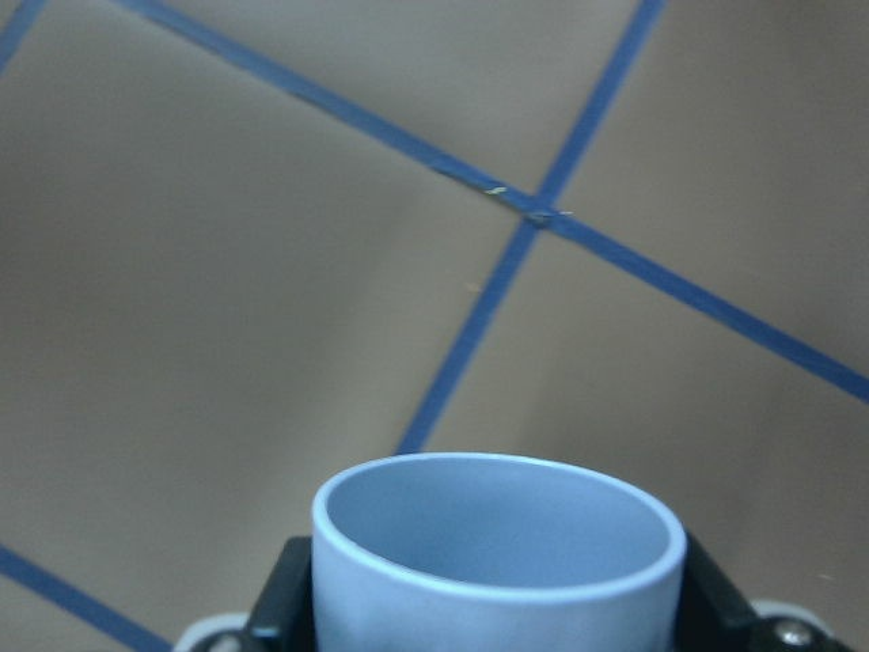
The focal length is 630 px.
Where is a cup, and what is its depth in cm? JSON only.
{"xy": [448, 550], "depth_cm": 17.4}
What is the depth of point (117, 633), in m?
0.261
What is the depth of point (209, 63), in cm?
28.4
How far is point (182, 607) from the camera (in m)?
0.262
